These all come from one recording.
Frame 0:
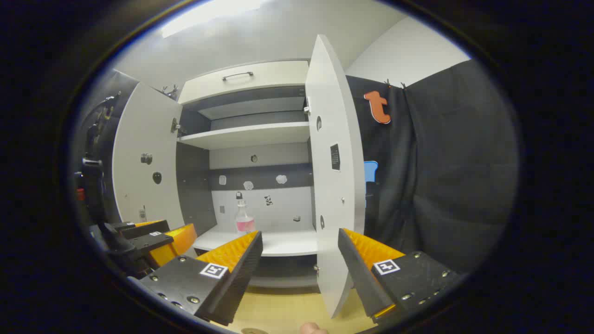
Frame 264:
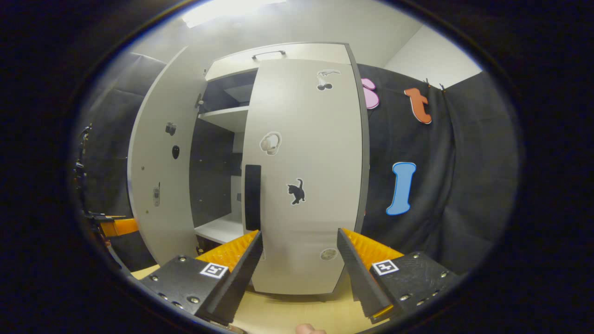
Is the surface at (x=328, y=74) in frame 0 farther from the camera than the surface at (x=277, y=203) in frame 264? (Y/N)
N
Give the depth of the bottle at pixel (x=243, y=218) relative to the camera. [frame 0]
16.1 inches
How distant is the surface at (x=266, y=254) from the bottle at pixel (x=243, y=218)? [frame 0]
6.5 inches
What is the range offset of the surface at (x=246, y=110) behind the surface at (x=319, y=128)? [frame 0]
11.3 inches
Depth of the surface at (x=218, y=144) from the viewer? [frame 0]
21.8 inches
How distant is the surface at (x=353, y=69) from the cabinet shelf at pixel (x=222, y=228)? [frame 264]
27.9 inches
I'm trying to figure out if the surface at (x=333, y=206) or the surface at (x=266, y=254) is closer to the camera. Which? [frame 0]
the surface at (x=333, y=206)
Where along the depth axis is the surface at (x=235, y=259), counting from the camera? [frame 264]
3.4 inches
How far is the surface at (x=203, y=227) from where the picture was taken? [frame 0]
19.9 inches
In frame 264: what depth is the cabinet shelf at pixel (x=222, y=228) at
17.9 inches
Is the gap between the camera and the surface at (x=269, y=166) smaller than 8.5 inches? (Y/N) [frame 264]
N
